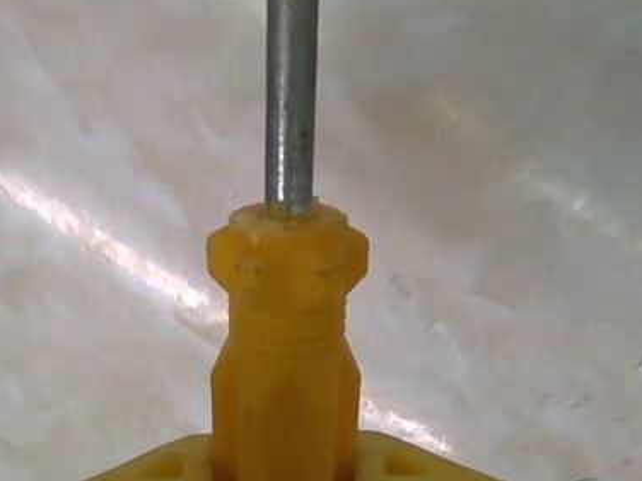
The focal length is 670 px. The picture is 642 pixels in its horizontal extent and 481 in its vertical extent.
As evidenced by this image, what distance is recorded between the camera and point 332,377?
7.7 centimetres

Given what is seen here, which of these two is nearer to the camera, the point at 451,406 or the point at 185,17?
the point at 185,17

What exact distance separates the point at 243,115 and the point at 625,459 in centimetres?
14.0

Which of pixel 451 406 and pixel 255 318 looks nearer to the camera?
pixel 255 318

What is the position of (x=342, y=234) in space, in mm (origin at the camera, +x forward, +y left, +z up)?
(75, -2, 1)

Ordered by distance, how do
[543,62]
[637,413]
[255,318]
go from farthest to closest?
1. [637,413]
2. [543,62]
3. [255,318]

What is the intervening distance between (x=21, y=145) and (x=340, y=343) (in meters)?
0.14

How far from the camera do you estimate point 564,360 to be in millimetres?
185

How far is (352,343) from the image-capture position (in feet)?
0.62

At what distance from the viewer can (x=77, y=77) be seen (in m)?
0.17

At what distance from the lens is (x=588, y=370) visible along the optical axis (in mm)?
185

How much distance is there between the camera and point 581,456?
192 mm

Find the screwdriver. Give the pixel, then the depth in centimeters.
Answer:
[285, 330], 7.3 centimeters

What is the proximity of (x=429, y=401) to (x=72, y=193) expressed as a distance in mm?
115

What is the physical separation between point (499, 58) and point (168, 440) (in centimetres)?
14.1

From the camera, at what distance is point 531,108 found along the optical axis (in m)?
0.17

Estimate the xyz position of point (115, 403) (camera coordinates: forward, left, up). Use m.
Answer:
(0.198, 0.061, -0.049)

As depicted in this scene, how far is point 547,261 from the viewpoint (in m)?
0.18
